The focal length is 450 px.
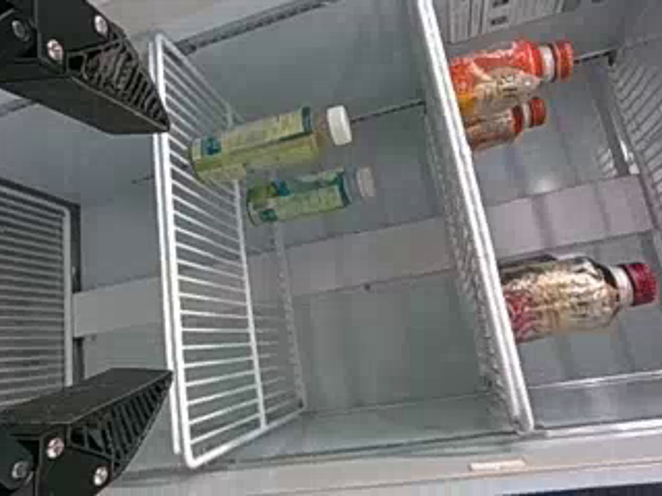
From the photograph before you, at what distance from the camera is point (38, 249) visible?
0.829 meters

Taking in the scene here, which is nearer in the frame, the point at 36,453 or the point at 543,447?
the point at 36,453

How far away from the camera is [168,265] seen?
0.421 m

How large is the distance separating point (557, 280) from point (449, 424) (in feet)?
0.596

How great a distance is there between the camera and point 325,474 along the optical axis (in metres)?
0.353

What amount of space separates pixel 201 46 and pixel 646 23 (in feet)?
1.848

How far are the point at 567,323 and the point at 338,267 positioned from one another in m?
0.410

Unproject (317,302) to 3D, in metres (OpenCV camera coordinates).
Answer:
(-0.023, 0.092, 0.754)

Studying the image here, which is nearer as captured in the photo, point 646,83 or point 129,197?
point 646,83

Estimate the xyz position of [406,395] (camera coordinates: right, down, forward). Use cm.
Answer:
(11.6, 22.7, 69.0)

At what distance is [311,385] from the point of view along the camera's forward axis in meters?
0.726

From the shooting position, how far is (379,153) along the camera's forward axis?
769 millimetres

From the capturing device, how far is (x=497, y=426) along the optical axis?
1.311 ft

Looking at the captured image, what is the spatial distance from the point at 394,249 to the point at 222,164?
1.095 feet

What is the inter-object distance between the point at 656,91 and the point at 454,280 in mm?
365

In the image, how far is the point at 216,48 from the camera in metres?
0.539

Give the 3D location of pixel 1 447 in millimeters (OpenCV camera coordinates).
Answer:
(-72, 44, 97)

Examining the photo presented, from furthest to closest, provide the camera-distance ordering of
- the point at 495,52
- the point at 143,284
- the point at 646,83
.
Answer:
the point at 143,284, the point at 646,83, the point at 495,52

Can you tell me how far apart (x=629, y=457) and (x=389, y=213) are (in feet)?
1.707

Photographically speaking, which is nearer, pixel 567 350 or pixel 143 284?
pixel 567 350

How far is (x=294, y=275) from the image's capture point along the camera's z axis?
75.7 cm

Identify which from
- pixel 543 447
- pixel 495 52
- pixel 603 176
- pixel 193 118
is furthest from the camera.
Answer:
pixel 603 176

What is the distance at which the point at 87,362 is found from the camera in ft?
2.805
